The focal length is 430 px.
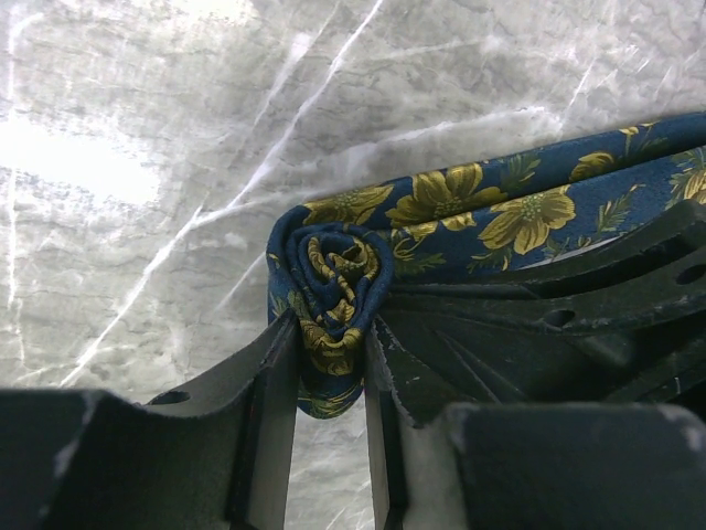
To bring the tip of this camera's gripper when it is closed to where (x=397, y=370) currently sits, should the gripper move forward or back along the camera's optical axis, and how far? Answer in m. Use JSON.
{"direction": "back", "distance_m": 0.057}

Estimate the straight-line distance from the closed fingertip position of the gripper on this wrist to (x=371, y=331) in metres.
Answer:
0.028

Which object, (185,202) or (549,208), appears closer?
(185,202)

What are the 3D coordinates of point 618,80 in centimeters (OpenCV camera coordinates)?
(11.3, -7.9, 18.1)

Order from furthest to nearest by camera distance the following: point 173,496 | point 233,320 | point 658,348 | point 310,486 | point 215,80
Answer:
point 310,486 > point 233,320 > point 215,80 > point 658,348 > point 173,496

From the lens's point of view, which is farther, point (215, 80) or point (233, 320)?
point (233, 320)

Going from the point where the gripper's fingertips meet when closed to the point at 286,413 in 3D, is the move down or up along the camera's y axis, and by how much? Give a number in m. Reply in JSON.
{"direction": "down", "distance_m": 0.020}

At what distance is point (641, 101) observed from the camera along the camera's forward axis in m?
0.188

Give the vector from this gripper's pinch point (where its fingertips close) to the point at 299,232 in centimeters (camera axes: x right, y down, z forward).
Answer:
(-1.3, -3.1, 0.9)

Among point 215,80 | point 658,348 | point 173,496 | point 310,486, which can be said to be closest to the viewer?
point 173,496

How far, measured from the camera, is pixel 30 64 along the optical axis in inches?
5.09

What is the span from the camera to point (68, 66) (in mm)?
132

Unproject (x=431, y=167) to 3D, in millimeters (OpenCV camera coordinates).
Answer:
(33, -41, 176)

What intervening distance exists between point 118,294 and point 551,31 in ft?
0.640

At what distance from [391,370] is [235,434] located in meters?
0.037

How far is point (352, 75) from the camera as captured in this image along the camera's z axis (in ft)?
0.504

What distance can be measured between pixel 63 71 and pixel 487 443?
0.159 metres

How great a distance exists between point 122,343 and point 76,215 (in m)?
0.054

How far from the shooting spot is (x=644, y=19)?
0.566 feet

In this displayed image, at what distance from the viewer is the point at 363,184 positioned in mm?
172

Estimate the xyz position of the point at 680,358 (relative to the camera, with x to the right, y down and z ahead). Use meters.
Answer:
(0.082, 0.022, 0.106)

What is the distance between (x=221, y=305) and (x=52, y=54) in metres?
0.100

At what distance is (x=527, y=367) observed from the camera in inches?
5.30

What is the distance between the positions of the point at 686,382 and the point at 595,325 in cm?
2.4

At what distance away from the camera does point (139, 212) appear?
15.5 centimetres

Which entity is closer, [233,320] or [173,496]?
[173,496]

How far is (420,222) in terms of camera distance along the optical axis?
17.9 centimetres
